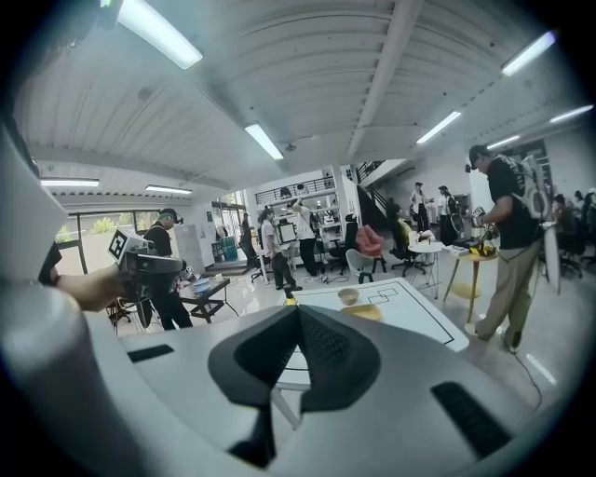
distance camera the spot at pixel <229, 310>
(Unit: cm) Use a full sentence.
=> Looking through the camera, the spot at pixel <229, 310> is about 214.6 centimeters away.
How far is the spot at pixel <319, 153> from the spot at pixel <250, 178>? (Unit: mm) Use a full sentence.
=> The Euclidean distance from the spot at pixel <319, 153> to the spot at pixel <250, 178> measures 2213 millimeters.
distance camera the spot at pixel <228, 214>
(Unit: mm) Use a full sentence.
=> The z-distance from the camera to the spot at pixel <228, 214> is 5377 millimeters.
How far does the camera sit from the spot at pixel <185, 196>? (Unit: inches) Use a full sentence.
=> From where the picture was taken, the spot at pixel <185, 196> is about 161.2 inches away.
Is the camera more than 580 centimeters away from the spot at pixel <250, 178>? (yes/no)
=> No.
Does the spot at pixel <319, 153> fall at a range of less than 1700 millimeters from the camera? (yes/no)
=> No.
